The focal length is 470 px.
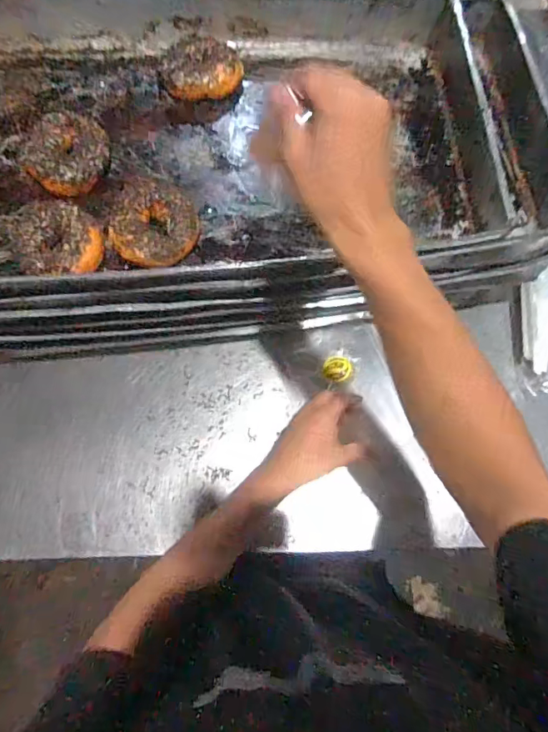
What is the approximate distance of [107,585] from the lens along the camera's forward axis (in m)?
0.601

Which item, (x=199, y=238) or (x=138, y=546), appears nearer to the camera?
(x=199, y=238)

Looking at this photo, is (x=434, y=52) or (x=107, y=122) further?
(x=434, y=52)

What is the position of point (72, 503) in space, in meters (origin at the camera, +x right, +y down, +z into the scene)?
(-0.269, 0.182, 0.626)

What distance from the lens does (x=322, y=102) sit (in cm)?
28.5

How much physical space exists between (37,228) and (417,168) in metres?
0.457

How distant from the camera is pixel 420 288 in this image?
0.307 metres

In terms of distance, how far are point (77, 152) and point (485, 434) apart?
51.4 cm

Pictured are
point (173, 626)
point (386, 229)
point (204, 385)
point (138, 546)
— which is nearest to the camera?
point (386, 229)

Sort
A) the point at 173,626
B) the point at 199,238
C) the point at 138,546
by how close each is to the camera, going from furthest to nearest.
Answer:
the point at 138,546 > the point at 199,238 > the point at 173,626

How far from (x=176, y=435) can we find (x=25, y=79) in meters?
0.503

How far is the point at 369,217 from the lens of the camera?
0.294m

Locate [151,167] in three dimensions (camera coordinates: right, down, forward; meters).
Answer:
(-0.148, -0.242, 0.573)

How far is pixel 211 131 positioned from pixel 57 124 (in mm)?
182

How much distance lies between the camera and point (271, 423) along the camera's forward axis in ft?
2.137

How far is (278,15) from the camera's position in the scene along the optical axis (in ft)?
2.058

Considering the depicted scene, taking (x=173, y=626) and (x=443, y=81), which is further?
(x=443, y=81)

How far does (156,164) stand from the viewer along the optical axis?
0.573 metres

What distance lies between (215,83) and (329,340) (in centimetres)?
36.3

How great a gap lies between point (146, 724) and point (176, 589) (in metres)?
0.096

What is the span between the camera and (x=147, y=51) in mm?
617

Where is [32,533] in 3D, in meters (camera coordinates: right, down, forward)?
(-0.314, 0.218, 0.613)

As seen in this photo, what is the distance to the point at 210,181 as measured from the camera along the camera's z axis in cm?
56.9
